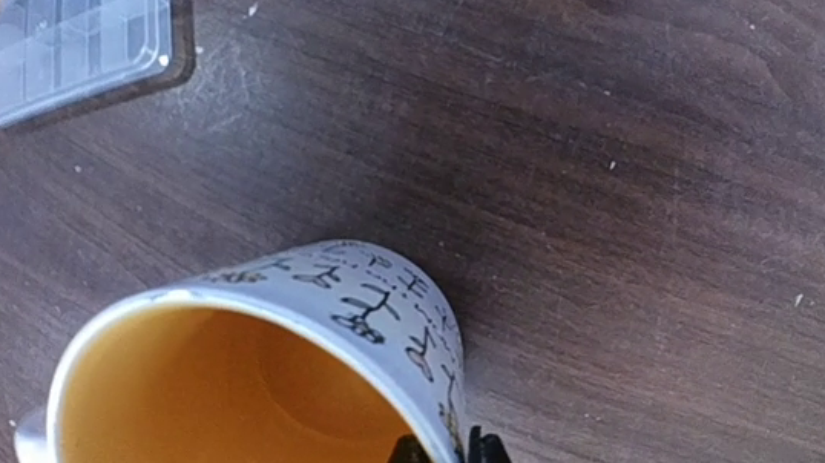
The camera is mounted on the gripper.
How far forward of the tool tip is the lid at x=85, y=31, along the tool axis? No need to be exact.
Estimated 5 in.
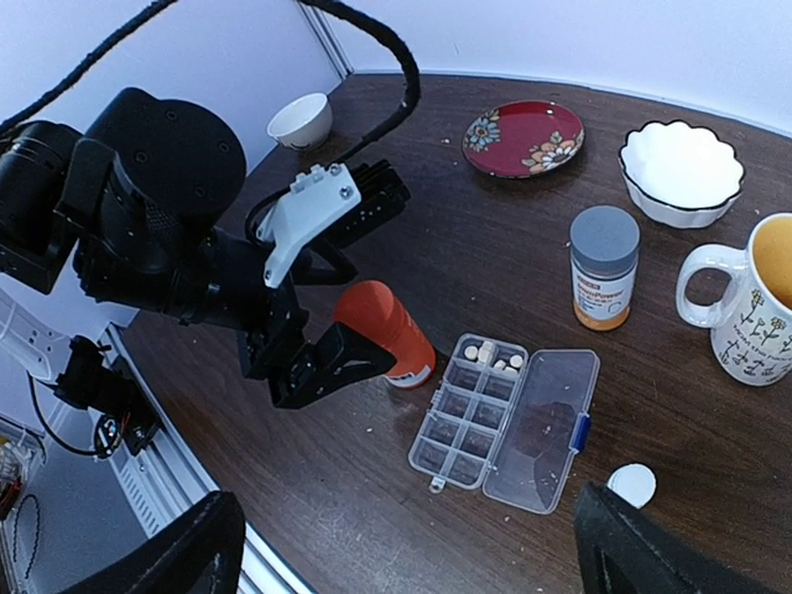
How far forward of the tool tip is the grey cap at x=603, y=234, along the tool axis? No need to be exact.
Estimated 8 in.
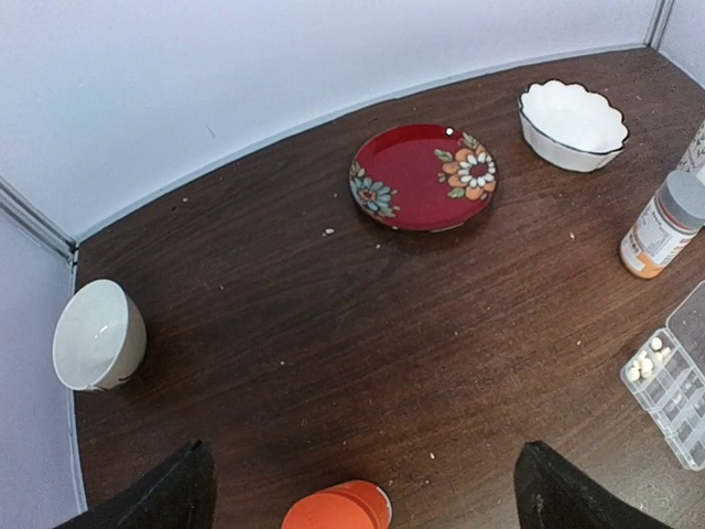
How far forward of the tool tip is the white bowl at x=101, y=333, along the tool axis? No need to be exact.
Estimated 8 in.
